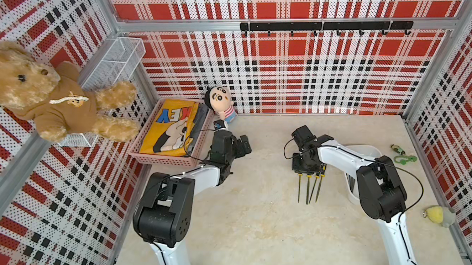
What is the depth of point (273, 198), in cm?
97.4
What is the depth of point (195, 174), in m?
0.624
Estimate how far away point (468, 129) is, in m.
0.900
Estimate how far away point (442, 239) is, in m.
0.879
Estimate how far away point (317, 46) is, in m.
1.015
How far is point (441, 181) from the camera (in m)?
1.052
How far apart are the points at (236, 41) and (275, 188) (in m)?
0.577
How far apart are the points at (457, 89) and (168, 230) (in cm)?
104.6
